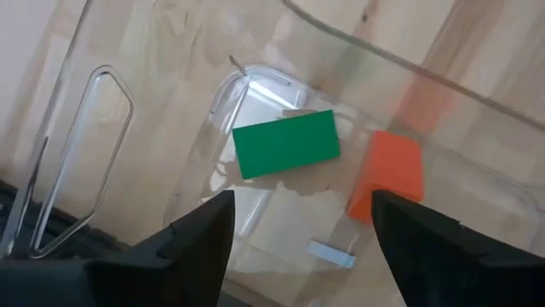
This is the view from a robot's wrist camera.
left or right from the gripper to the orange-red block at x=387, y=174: right
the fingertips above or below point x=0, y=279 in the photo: above
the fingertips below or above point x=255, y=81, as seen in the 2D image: below
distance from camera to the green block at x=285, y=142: 16.8 cm
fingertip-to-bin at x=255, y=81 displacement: 2.4 cm left, 3.9 cm up and 9.4 cm forward
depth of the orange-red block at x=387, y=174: 15.2 cm
